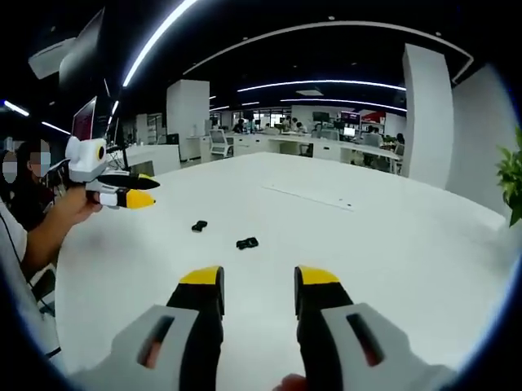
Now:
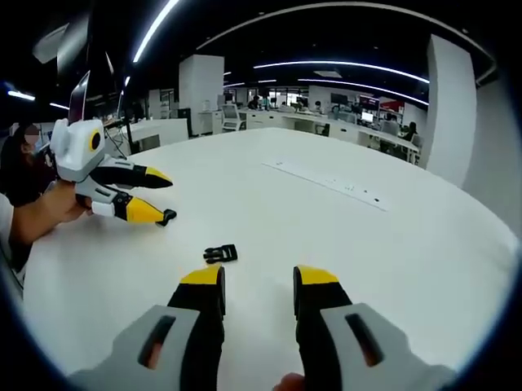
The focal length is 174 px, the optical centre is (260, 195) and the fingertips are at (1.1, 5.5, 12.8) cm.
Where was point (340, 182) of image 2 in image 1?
[327, 197]
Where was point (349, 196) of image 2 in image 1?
[336, 207]
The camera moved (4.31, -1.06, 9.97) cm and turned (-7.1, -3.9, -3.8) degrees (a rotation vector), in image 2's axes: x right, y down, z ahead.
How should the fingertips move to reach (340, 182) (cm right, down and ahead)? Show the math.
Match in image 1: (327, 197)
Lens distortion: small
Corrected for the turn = (327, 197) rotated by (7.1, 3.9, 3.8) degrees = (342, 180)
Shift in x = 342 − 340 = 2 px, too small to triangulate
Depth ≈ 32.3 cm
Right of the camera ≈ 16.1 cm
Down from the camera ≈ -2.5 cm
From the fingertips = (right, down, depth) − fingertips = (16.1, -2.5, 32.3) − (1.1, 5.5, 12.8) = (15.0, -8.0, 19.5) cm
Between the fingers? no
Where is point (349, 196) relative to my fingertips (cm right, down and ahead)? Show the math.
Match in image 1: (336, 207)
Lens distortion: small
Corrected for the turn = (336, 207) rotated by (7.1, 3.9, 3.8) degrees = (350, 191)
Shift in y = 191 − 196 = -5 px, too small to triangulate
Depth ≈ 27.6 cm
Right of the camera ≈ 15.6 cm
Down from the camera ≈ 0.2 cm
From the fingertips = (right, down, depth) − fingertips = (15.6, 0.2, 27.6) − (1.1, 5.5, 12.8) = (14.5, -5.3, 14.8) cm
Between the fingers? no
